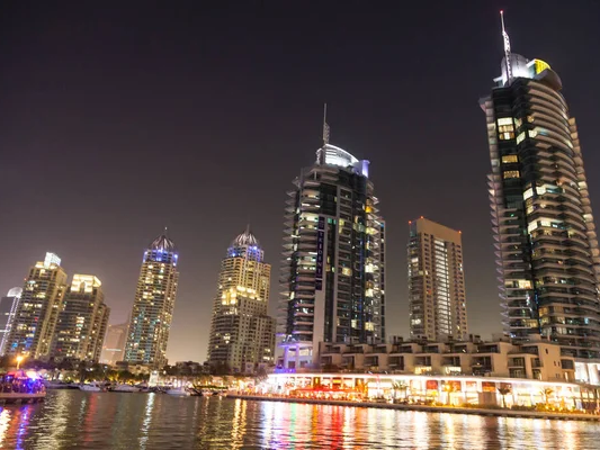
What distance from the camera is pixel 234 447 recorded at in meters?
39.8

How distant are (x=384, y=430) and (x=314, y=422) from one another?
1232 cm

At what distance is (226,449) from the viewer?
38386mm

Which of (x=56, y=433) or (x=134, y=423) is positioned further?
(x=134, y=423)

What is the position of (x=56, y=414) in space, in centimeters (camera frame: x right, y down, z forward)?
(-3591, 2820, 7003)

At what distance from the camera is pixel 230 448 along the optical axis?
128ft

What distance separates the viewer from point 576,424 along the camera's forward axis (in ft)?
252

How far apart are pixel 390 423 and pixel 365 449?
1188 inches

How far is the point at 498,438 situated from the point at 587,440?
10664mm

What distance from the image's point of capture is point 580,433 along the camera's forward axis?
198ft

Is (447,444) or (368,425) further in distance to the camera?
(368,425)

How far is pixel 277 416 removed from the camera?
75.6 m

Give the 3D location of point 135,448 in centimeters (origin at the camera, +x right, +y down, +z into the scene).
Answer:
(-1346, 1842, 3865)

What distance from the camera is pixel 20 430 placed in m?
47.3

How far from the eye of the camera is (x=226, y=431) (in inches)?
2065

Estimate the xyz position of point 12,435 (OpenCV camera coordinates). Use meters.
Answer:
(-25.97, 19.21, 43.01)

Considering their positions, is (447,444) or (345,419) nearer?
(447,444)

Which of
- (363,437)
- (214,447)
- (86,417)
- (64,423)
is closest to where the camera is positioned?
(214,447)

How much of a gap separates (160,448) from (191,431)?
47.1ft

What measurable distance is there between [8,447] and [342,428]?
118 ft

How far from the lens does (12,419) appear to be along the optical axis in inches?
2287

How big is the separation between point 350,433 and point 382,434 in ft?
11.4

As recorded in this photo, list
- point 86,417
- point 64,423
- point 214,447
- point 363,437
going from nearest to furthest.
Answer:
1. point 214,447
2. point 363,437
3. point 64,423
4. point 86,417
